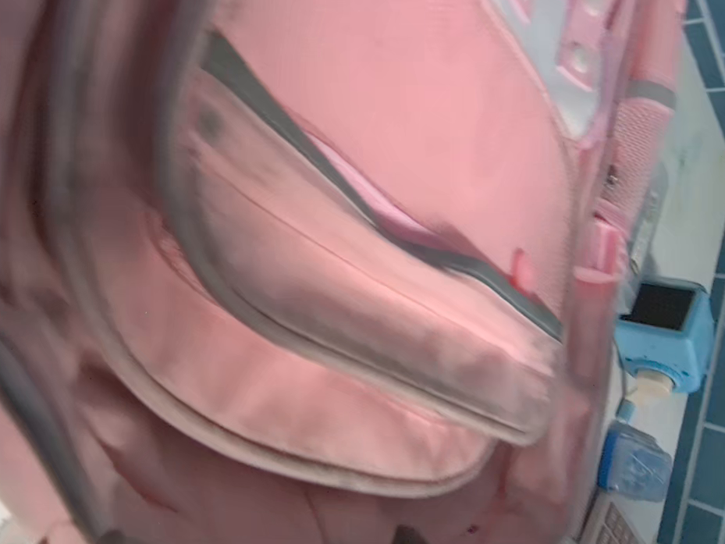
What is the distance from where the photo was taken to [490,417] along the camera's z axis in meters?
0.214

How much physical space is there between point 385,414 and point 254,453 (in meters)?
0.054

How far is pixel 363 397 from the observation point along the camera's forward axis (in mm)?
180

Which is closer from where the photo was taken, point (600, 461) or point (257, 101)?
point (257, 101)

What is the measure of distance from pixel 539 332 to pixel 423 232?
0.080 metres

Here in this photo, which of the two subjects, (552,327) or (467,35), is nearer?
(467,35)

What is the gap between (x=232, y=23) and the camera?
0.124 meters

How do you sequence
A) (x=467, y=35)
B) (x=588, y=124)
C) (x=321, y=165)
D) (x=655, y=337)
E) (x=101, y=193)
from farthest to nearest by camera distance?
(x=655, y=337) → (x=588, y=124) → (x=467, y=35) → (x=321, y=165) → (x=101, y=193)

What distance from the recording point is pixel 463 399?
0.200 meters

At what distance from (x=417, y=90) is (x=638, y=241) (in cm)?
37.5

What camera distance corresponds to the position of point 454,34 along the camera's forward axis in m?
0.191

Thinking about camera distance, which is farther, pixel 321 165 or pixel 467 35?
pixel 467 35

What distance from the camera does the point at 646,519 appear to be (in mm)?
689

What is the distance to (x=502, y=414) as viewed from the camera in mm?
219

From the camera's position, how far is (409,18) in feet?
0.567

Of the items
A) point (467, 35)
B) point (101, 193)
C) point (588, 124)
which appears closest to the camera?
point (101, 193)

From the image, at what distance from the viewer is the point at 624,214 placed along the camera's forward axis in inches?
12.45

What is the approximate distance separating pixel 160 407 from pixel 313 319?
4.6cm

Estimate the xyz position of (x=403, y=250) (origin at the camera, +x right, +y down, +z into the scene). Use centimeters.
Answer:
(1.1, -0.6, 16.9)

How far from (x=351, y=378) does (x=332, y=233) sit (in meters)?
0.049

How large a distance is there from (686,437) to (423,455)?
72.2 cm

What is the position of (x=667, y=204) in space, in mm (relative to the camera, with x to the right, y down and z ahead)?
(300, -66, 607)

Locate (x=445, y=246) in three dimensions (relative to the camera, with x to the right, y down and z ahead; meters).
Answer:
(0.026, -0.008, 0.192)
